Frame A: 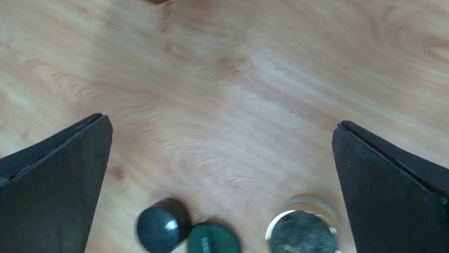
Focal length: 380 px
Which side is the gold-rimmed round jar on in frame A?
Right.
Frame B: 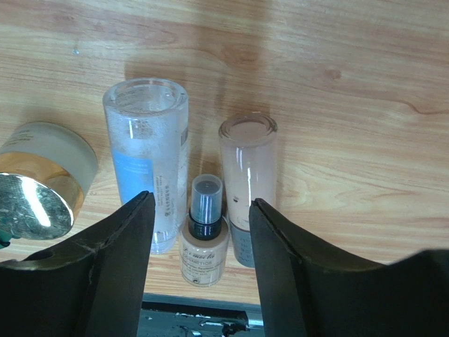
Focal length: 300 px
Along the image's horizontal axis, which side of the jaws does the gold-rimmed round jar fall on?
Left.
